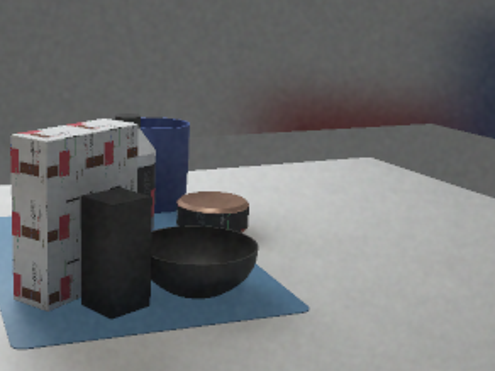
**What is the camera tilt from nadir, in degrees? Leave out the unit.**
76

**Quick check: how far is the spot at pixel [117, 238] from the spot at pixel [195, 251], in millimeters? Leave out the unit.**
151

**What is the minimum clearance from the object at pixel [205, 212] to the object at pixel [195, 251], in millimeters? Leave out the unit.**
89

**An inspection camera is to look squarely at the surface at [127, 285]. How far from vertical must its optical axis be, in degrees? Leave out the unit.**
90

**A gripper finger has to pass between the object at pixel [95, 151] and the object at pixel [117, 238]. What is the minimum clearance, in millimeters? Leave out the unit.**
12

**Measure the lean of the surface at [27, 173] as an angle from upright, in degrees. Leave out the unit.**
0

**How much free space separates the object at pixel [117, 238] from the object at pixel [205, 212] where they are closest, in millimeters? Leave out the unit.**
183

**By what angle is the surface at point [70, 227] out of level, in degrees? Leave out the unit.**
90

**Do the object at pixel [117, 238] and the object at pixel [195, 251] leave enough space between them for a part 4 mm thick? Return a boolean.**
True

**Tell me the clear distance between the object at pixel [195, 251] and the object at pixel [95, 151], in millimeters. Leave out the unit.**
9

